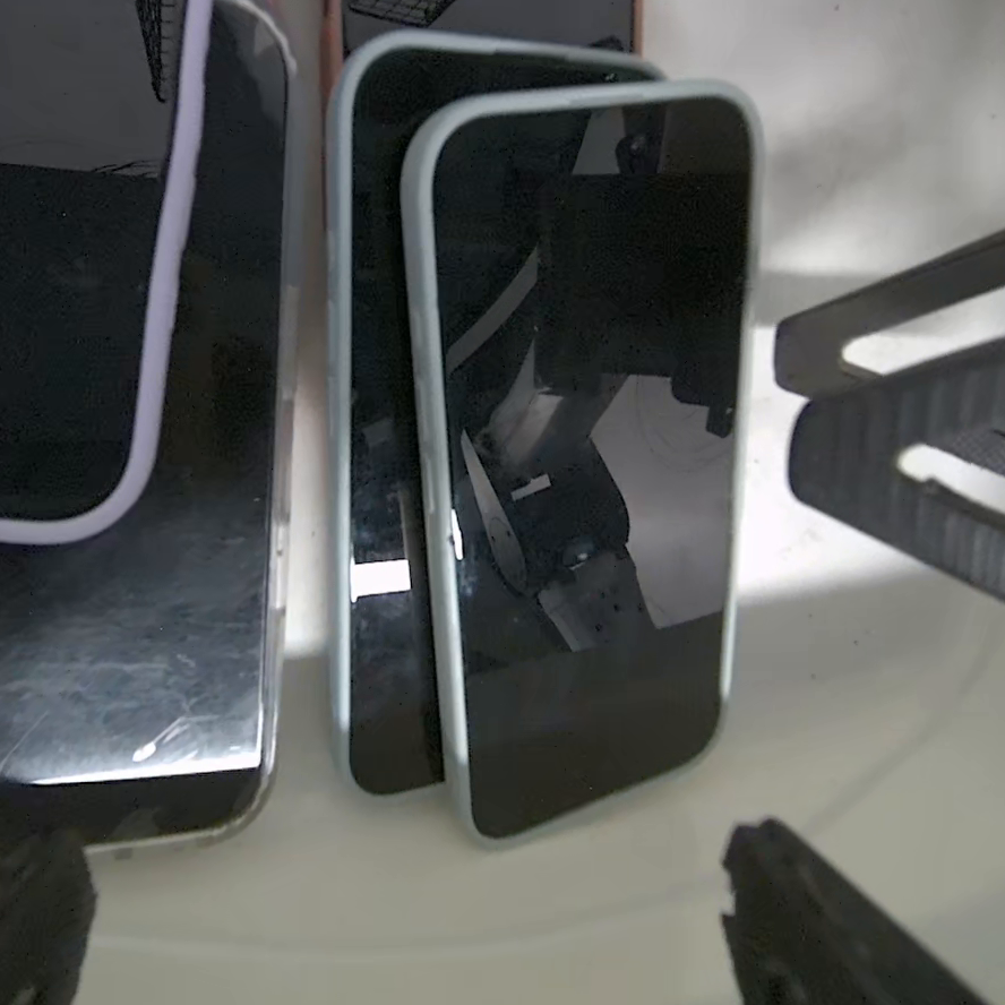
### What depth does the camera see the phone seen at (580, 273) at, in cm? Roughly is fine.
15 cm

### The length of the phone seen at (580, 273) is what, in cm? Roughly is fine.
14 cm

